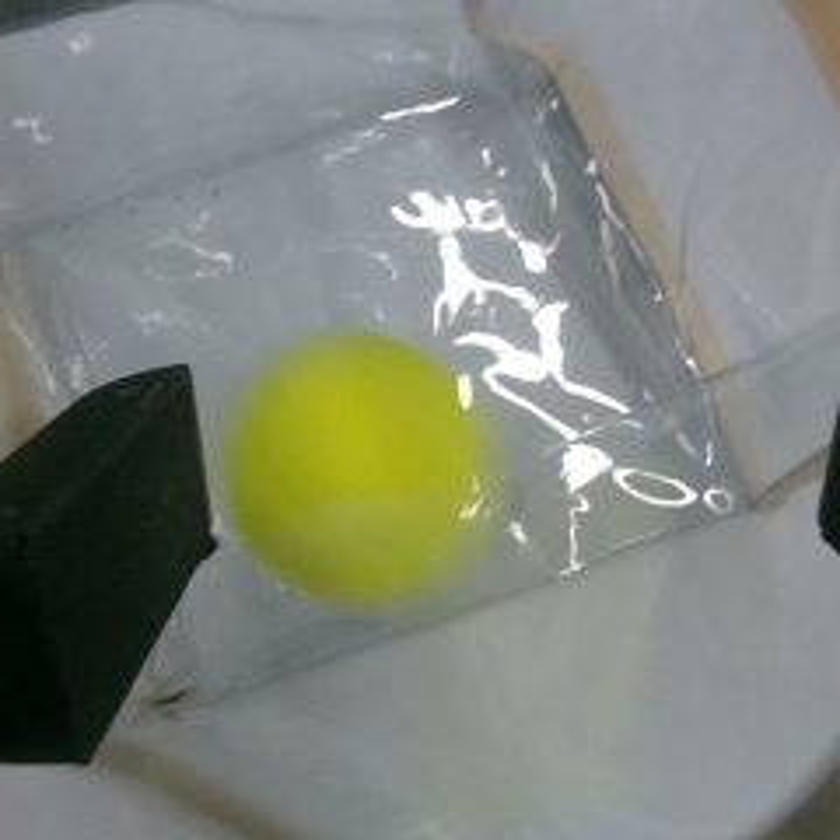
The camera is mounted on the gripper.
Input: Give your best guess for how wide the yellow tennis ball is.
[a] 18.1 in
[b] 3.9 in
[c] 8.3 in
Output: b
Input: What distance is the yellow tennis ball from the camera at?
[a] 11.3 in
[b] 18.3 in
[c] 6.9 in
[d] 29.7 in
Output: a
